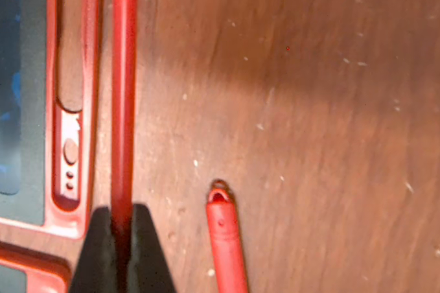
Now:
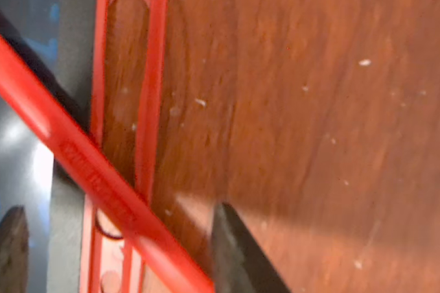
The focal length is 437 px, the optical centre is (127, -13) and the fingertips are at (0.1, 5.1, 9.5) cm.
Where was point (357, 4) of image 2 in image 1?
out of view
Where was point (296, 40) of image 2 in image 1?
out of view
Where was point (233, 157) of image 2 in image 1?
[158, 41]
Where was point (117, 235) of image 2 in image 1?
[73, 109]
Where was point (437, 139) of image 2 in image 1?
[313, 18]
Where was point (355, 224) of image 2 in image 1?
[255, 92]
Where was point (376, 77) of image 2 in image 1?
out of view
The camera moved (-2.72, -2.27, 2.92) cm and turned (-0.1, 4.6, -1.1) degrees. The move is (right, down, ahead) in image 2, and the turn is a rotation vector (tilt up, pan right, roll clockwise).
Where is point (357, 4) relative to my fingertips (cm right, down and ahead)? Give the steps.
Same point in image 1: out of view, so can't triangulate
Depth by eye ≈ 9.6 cm
Right of the camera = (x - centre x) × depth / focal length = (357 - 127) × 9.6 / 437 = 5.1 cm
Down from the camera = (y - centre y) × depth / focal length = (4 - (-13)) × 9.6 / 437 = 0.4 cm
Offset = (right, down, depth) - fingertips = (5.1, 0.4, 9.6) - (0.1, 5.1, 9.5) = (5.0, -4.7, 0.1) cm
If I closed now, would that point be between the fingertips? no
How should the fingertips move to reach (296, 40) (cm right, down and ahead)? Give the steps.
Same point in image 1: out of view, so can't triangulate
Depth by eye ≈ 9.9 cm
Right of the camera = (x - centre x) × depth / focal length = (296 - 127) × 9.9 / 437 = 3.8 cm
Down from the camera = (y - centre y) × depth / focal length = (40 - (-13)) × 9.9 / 437 = 1.2 cm
Offset = (right, down, depth) - fingertips = (3.8, 1.2, 9.9) - (0.1, 5.1, 9.5) = (3.7, -3.9, 0.4) cm
If I closed now, would that point be between the fingertips? no
